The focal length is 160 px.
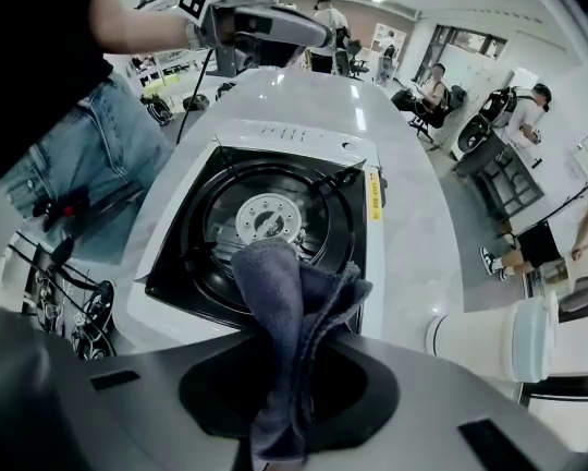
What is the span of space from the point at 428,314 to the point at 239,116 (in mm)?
637

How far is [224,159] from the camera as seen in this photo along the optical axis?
0.672ft

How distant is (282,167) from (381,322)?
0.631 ft

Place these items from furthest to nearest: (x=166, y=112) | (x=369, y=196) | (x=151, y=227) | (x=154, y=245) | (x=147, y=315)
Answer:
(x=166, y=112) > (x=151, y=227) > (x=369, y=196) > (x=154, y=245) > (x=147, y=315)

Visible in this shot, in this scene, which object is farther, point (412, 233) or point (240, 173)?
point (412, 233)

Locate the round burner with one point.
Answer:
(268, 218)

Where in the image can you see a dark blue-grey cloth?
(294, 323)

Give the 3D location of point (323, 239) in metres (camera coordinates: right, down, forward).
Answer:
(0.026, 0.003, 0.143)

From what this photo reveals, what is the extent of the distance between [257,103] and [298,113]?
0.508 ft

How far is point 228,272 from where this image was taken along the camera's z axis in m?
0.130

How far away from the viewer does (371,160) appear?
22.0 centimetres

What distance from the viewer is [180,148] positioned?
34.7cm

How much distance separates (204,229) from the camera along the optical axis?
0.143 metres

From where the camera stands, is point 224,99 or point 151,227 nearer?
point 151,227

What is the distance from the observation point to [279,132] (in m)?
0.232

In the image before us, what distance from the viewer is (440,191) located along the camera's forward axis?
32.7cm

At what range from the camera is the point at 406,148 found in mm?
387

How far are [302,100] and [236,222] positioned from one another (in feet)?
1.795

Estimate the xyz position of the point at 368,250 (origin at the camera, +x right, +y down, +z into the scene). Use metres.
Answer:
(0.077, 0.015, 0.162)
